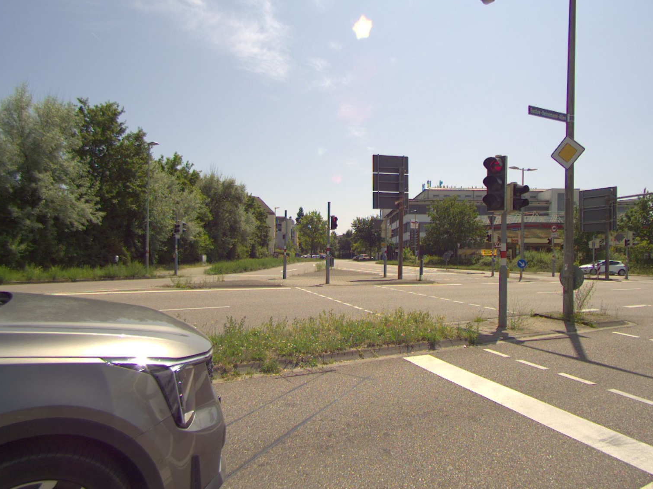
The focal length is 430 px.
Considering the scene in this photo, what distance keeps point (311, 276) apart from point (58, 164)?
47.6ft

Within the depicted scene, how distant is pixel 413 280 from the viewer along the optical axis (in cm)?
2019

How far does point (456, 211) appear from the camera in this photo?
186ft

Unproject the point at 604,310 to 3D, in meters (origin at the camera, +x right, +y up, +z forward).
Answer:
(7.51, -1.71, 11.66)

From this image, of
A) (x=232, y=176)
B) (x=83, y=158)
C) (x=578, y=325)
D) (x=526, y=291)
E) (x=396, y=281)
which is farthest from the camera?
(x=232, y=176)

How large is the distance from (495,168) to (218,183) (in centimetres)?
3807

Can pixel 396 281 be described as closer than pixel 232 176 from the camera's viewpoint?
Yes

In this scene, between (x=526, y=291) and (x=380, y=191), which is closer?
(x=526, y=291)

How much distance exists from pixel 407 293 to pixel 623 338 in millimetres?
7175

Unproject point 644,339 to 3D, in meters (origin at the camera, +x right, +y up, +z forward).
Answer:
(5.79, -1.66, 7.86)

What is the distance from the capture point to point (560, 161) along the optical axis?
10.5 m

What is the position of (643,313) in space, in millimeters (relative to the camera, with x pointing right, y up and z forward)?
(8203, -1724, 11177)

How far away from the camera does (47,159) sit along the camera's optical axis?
70.7 feet

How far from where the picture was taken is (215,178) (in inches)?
1737

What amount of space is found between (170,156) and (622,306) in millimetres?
32159

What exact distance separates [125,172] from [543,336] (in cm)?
2492

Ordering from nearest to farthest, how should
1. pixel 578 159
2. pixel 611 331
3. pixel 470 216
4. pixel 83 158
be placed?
pixel 611 331
pixel 578 159
pixel 83 158
pixel 470 216

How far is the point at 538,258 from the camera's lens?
164 ft

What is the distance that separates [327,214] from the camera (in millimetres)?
19130

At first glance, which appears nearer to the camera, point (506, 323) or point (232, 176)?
point (506, 323)

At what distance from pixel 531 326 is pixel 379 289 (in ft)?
23.2

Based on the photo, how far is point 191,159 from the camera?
37183 millimetres

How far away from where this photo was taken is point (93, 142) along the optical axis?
24.2m
